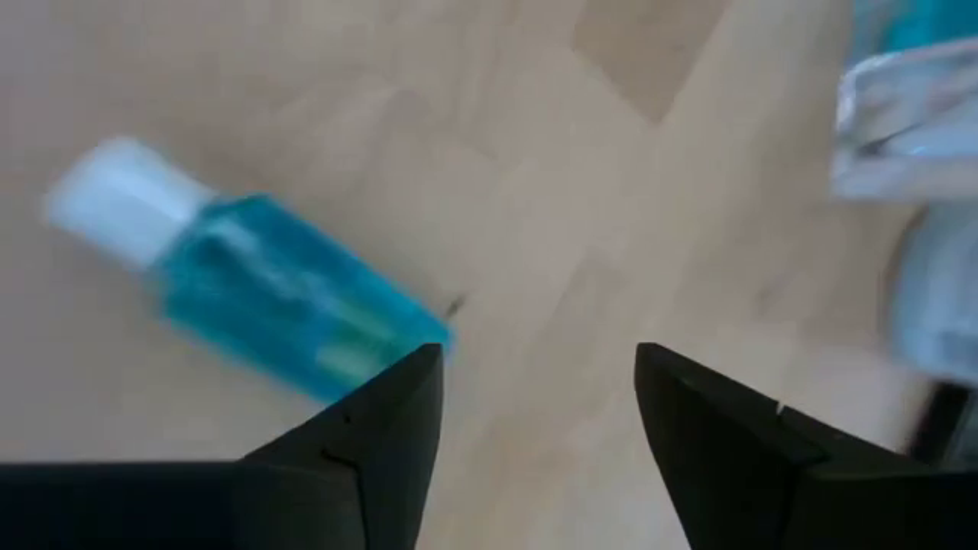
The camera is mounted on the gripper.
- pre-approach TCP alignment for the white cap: Left: 8.4 cm, then up: 3.6 cm
